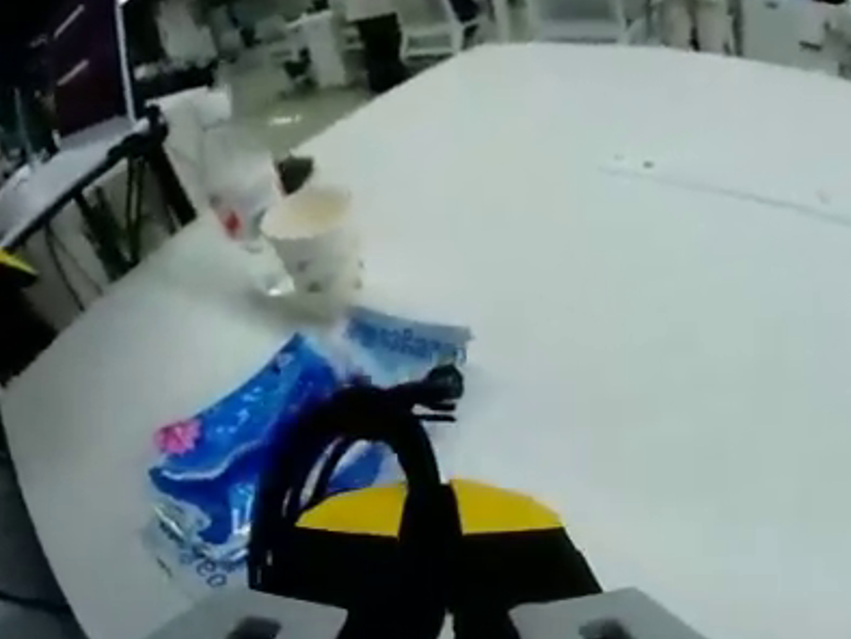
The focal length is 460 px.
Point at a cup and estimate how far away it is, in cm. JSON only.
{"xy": [307, 229], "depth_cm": 30.8}
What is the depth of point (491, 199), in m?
0.438
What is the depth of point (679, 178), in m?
0.400
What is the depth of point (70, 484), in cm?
25.3
